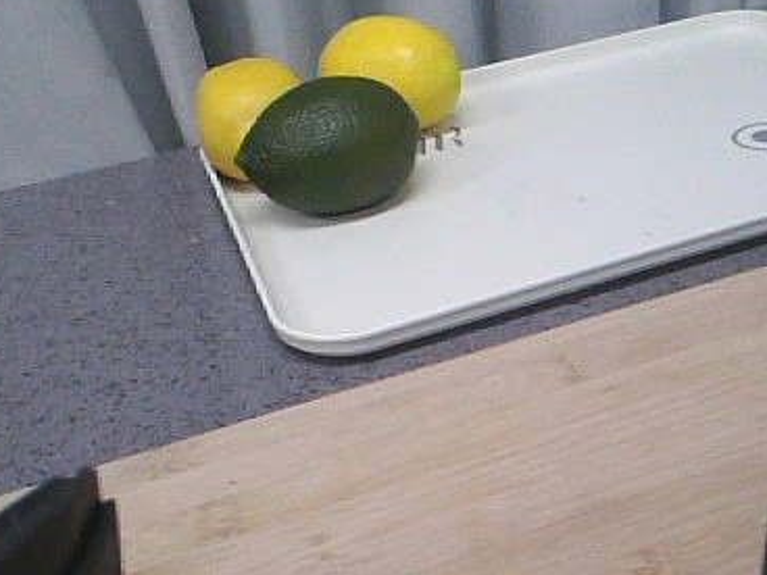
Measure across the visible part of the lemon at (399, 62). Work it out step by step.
Real size ≈ 7.4 cm
Opposite edges: (340, 31), (458, 93)
Size in the image = √((458 − 340)² + (93 − 31)²) = 133 px
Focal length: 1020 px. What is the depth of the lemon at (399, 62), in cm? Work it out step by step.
Depth = focal length × real size / size in the image = 1020 × 7.4 / 133 = 56.8 cm
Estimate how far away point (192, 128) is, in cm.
62.3
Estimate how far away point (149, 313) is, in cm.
44.8
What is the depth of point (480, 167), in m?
0.53
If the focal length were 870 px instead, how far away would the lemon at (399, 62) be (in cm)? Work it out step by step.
Depth = focal length × real size / size in the image = 870 × 7.4 / 133 = 48.4 cm
